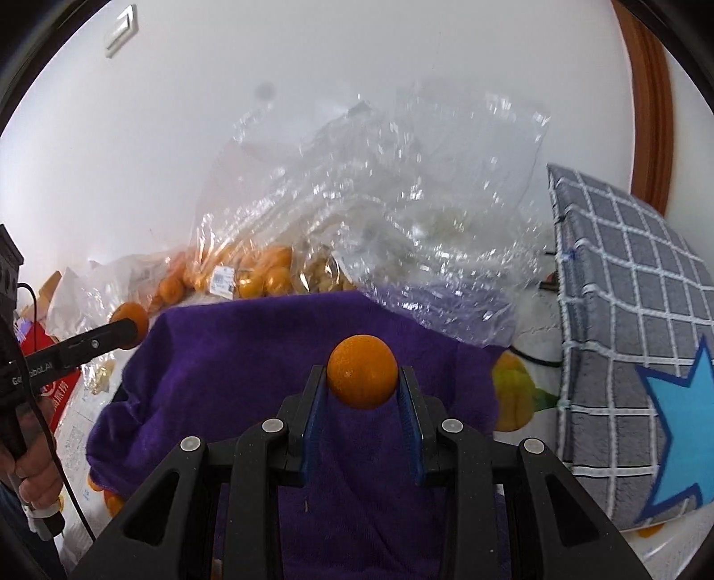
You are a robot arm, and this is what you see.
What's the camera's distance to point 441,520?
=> 110 mm
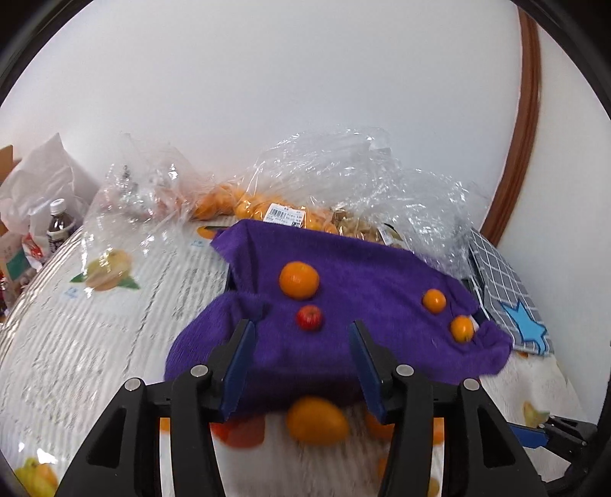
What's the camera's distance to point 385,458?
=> 119 mm
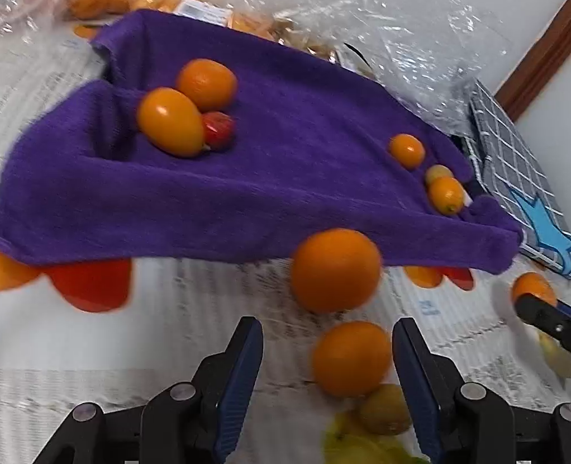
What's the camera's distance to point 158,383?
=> 111 mm
